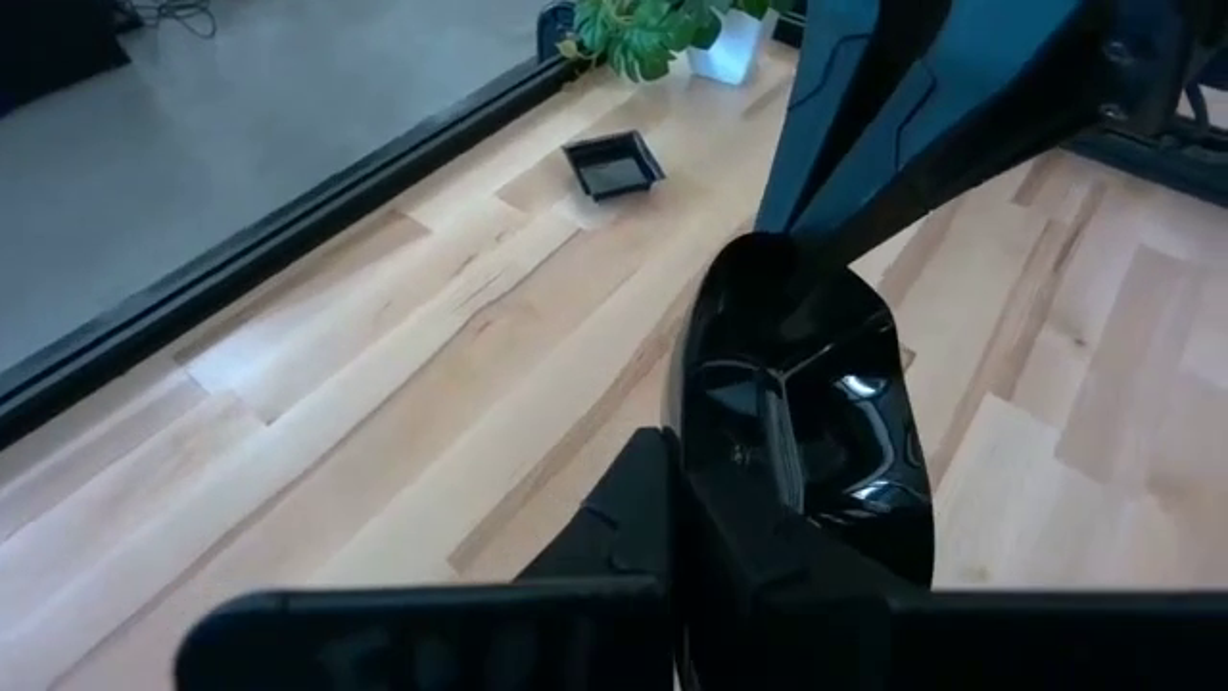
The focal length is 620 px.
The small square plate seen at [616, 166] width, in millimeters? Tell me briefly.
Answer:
That'd be about 61 millimetres.
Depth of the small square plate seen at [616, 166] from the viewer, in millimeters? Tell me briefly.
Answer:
I'd say 471 millimetres.
